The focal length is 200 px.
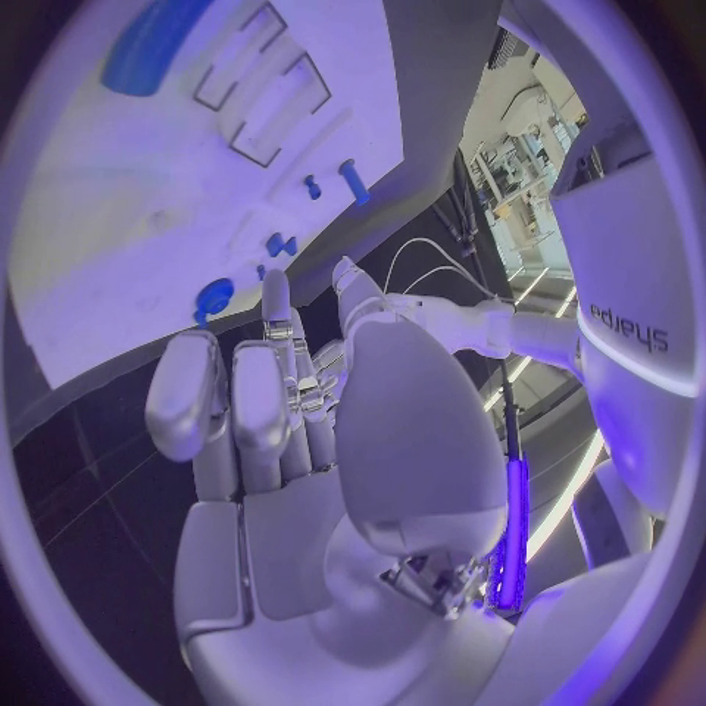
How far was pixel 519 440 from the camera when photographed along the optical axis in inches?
18.66

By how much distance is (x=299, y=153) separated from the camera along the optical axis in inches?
5.77

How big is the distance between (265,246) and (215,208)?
0.372ft

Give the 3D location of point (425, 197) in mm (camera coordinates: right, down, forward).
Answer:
(234, -366, 493)

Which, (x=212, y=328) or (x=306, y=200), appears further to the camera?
(x=212, y=328)

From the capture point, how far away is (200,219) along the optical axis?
0.139 meters

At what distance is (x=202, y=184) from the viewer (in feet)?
0.364

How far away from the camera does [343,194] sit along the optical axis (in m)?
0.259

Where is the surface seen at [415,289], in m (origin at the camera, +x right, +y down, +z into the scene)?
(0.260, -0.192, 0.707)

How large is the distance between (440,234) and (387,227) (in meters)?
0.236

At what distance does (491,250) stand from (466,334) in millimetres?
1205

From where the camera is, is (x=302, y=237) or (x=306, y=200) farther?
(x=302, y=237)

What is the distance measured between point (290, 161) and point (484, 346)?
0.472m

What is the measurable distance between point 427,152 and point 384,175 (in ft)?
0.308

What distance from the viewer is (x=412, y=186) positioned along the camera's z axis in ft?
1.218

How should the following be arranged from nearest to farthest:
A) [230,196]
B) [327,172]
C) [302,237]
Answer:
[230,196]
[327,172]
[302,237]

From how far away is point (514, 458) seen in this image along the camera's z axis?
46.2cm

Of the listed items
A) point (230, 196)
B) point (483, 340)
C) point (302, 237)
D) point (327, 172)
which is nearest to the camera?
point (230, 196)

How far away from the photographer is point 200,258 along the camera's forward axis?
7.07 inches

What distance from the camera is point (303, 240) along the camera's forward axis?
31.4 cm

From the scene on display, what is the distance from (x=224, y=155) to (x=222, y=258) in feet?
0.408

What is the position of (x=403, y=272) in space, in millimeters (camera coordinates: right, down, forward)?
(214, -239, 702)

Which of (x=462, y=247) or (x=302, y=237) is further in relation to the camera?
(x=462, y=247)
